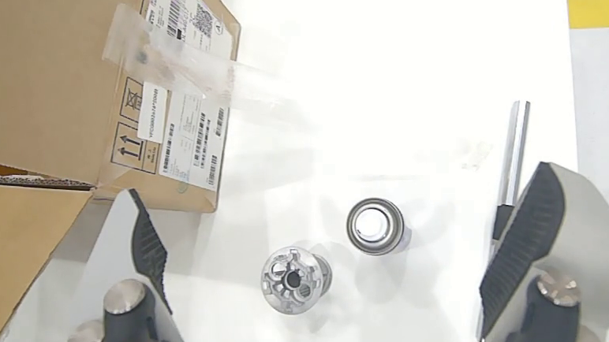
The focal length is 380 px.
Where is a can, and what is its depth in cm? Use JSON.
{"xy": [375, 222], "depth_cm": 27.8}
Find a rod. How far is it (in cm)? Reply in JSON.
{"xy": [513, 151], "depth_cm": 36.2}
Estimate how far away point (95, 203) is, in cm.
47.2
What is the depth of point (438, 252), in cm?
36.0
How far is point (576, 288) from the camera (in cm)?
7.5
